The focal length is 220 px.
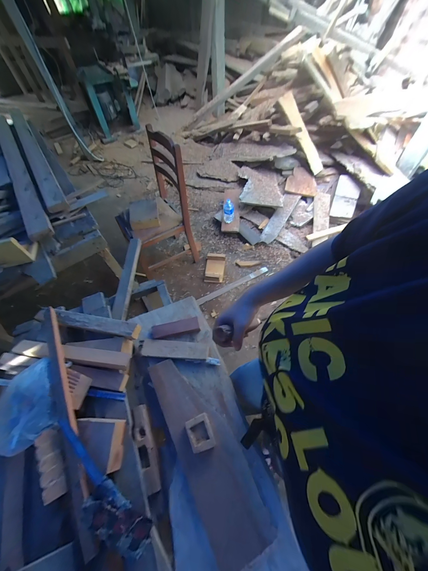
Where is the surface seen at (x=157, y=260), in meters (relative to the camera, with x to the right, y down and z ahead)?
(-0.558, -0.245, 2.133)

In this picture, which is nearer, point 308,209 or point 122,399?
point 122,399

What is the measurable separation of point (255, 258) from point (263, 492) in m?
1.61

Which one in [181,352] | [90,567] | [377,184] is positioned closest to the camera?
[90,567]

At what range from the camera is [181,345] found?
0.79 metres

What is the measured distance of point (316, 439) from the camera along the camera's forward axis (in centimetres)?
17.9

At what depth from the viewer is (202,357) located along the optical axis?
75.9 cm

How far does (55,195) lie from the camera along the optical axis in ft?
4.09

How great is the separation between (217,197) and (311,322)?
260.3cm

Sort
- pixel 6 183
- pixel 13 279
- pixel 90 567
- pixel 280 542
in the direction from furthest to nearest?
1. pixel 6 183
2. pixel 13 279
3. pixel 280 542
4. pixel 90 567

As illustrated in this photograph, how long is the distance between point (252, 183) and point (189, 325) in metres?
2.02

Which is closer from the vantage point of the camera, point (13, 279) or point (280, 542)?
point (280, 542)

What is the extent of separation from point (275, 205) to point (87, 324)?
200.2 cm

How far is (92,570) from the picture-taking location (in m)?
0.45

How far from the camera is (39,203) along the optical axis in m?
1.20

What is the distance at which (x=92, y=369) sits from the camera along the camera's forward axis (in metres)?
0.71

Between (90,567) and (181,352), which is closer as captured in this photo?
(90,567)

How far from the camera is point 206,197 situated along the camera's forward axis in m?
2.61

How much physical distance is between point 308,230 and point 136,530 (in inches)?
91.28

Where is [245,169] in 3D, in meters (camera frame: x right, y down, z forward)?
(0.369, -1.347, 2.524)

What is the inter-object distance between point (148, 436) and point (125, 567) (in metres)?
0.24

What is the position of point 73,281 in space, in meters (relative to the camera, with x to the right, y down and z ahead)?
(-1.214, -0.036, 1.874)

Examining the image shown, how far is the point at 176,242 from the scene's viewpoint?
213.0 centimetres
